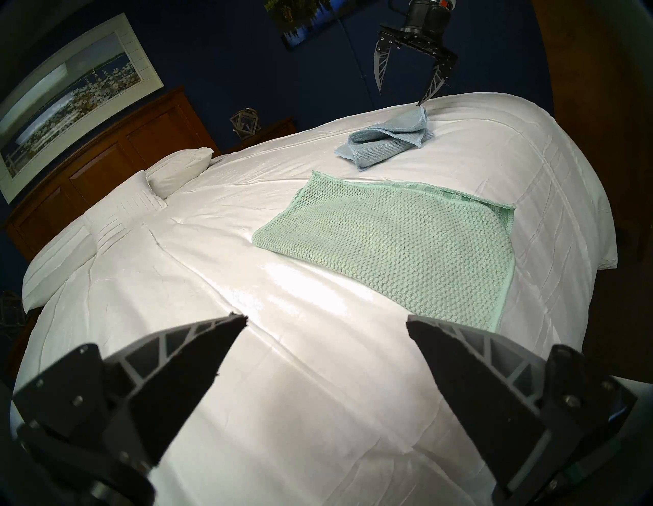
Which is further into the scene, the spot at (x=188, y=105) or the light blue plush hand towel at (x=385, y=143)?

The spot at (x=188, y=105)

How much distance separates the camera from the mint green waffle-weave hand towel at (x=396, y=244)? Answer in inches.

8.8 inches

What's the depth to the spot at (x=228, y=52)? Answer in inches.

67.1 inches

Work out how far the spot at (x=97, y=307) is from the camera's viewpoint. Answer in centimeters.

39.1 centimeters

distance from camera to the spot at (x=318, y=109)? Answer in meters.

1.648 meters

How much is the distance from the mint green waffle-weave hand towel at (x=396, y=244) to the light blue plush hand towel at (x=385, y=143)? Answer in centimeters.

21.3 centimeters

